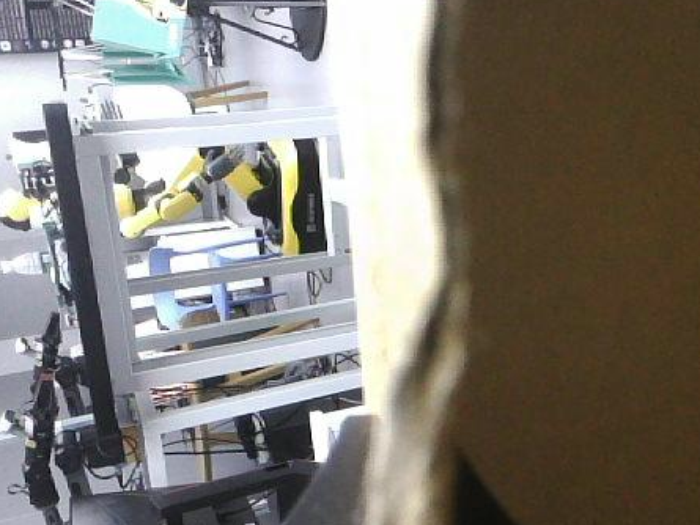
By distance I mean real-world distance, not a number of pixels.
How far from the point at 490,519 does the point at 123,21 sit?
3963mm

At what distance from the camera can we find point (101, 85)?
425.6cm

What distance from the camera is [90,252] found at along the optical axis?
6.552ft

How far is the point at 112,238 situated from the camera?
204.0 cm

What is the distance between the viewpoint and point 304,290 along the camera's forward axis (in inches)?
184.61

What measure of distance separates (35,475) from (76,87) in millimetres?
2784

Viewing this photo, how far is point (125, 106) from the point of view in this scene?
436.4 cm

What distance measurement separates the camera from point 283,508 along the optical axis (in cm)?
230.2

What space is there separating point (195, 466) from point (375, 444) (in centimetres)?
329.6

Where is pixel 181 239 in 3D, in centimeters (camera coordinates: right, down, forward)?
(-109.9, -14.9, 516.6)

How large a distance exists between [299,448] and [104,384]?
4.429 feet

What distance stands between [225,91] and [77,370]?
3.212 metres

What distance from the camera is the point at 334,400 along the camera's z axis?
3132mm

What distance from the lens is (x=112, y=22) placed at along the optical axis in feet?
12.188

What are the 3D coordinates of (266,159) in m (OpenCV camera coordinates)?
(-0.538, -0.670, 5.084)

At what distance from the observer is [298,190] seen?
475.4cm

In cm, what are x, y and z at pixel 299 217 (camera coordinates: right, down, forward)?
(-30.8, -27.6, 480.1)

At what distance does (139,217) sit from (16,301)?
2.845 ft
